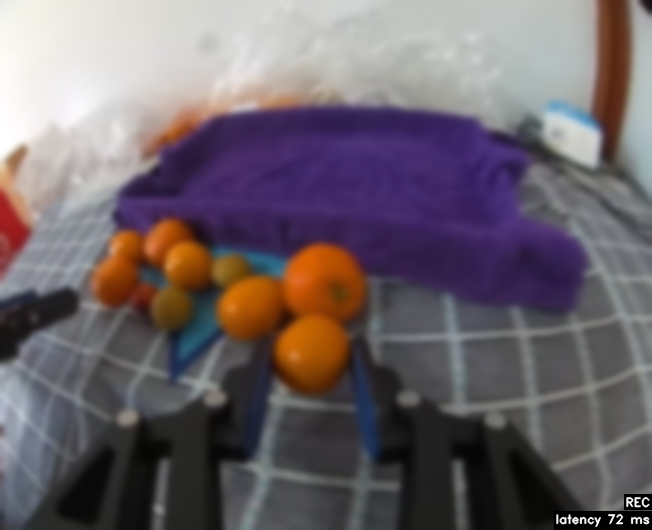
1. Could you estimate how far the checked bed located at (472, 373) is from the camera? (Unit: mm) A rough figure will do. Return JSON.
{"value_mm": 124}
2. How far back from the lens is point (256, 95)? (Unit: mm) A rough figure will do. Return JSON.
{"value_mm": 368}
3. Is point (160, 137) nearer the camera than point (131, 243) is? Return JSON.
{"value": false}
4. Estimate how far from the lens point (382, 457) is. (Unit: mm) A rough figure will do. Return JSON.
{"value_mm": 62}
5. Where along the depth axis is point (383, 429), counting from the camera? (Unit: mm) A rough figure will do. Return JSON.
{"value_mm": 67}
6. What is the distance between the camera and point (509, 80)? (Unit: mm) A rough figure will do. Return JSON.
{"value_mm": 342}
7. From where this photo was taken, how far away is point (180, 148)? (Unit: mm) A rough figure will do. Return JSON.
{"value_mm": 284}
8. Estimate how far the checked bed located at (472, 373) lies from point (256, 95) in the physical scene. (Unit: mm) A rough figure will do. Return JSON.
{"value_mm": 423}
